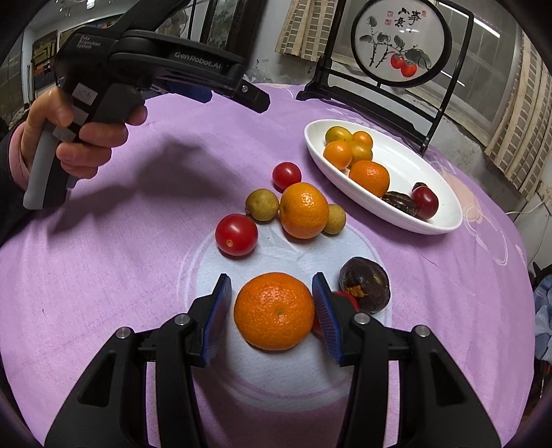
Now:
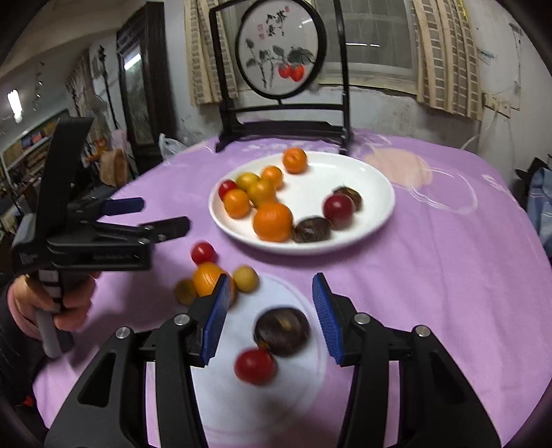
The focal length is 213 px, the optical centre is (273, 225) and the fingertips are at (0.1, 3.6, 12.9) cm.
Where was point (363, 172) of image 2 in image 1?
[439, 184]
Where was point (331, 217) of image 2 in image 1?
[418, 204]
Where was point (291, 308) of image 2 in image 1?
[378, 265]
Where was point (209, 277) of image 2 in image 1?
[309, 197]
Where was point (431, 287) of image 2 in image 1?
[468, 306]
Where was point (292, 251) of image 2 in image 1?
[382, 211]
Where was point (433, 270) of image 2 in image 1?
[472, 293]
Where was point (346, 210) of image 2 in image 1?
[431, 206]
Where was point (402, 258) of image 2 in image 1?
[453, 270]
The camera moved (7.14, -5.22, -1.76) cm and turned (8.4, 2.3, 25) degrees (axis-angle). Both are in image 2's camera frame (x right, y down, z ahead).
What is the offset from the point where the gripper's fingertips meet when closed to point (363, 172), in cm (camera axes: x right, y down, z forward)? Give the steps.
Same point in image 1: (439, 184)
Lens distortion: too large to triangulate
Estimated depth ~ 31.7 cm
Right of the camera ~ 14.6 cm
Down from the camera ~ -8.5 cm
From the fingertips = (right, down, depth) - fingertips = (14.6, -8.5, 31.7) - (0.1, 3.6, 12.9) = (14.5, -12.1, 18.8) cm
Would closing now pinch that exact spot? no
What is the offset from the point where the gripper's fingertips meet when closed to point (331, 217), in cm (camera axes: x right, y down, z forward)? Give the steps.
Same point in image 1: (418, 204)
Lens distortion: too large to triangulate
Estimated depth ~ 22.9 cm
Right of the camera ~ 6.4 cm
Down from the camera ~ -0.8 cm
From the fingertips = (right, down, depth) - fingertips = (6.4, -0.8, 22.9) - (0.1, 3.6, 12.9) = (6.3, -4.4, 10.0) cm
Would closing now pinch that exact spot? no
